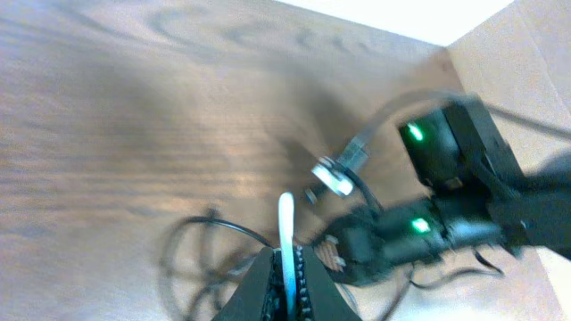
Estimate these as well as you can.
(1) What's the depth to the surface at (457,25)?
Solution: 75 cm
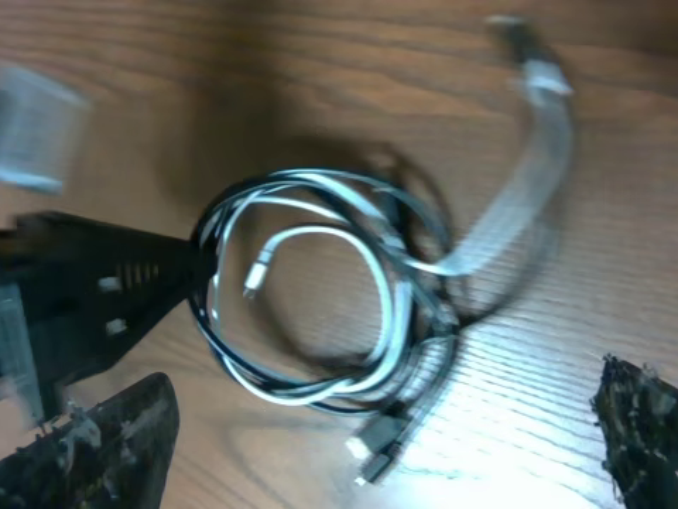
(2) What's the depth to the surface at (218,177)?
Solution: 30 cm
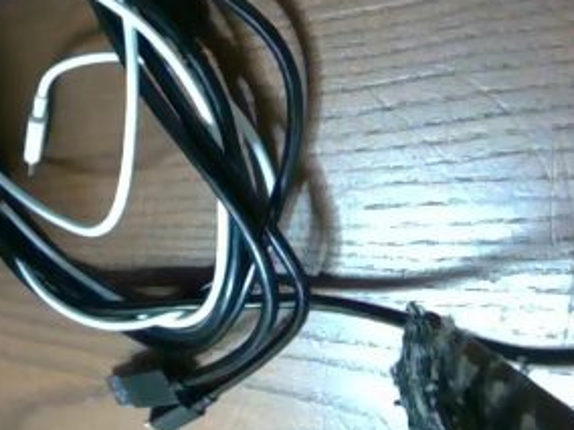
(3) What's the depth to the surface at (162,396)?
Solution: 23 cm
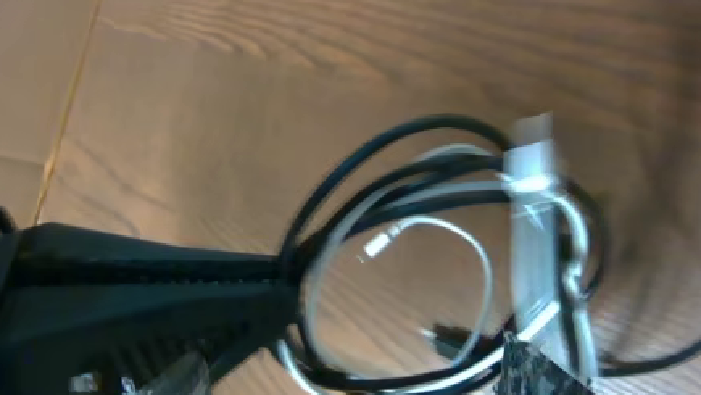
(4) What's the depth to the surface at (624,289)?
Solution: 26 cm
